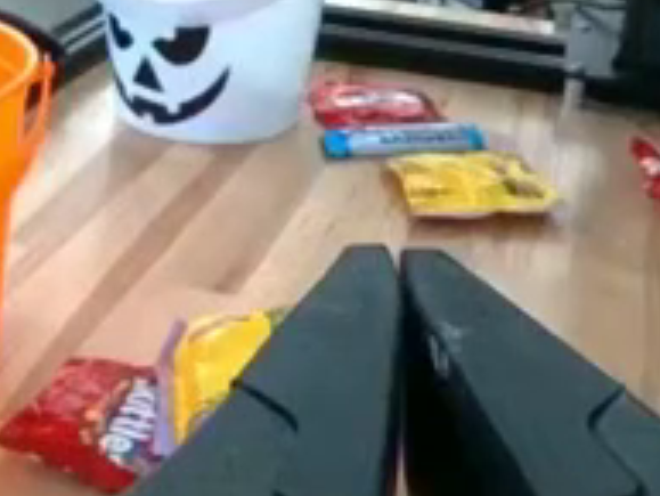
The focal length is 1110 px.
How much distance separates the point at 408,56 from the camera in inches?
30.11

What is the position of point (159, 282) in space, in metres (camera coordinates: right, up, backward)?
(-0.075, -0.014, -0.485)

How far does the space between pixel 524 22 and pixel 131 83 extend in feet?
1.154

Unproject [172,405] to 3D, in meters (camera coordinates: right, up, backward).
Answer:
(-0.054, -0.053, -0.387)

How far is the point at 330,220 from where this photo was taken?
1.802ft

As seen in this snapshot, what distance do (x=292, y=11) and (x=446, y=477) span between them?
0.530 m

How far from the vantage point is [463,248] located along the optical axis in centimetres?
53.3

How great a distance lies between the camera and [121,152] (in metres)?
0.603

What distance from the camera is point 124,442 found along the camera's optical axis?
36.6cm

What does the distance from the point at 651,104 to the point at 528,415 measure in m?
0.685

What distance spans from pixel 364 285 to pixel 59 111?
0.588 meters

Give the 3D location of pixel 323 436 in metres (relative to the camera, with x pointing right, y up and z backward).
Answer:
(0.000, -0.011, -0.069)

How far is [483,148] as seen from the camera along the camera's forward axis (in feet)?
2.115

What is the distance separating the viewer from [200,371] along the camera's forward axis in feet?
1.296

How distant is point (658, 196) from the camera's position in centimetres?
60.0

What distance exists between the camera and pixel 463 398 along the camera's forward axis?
0.080 metres
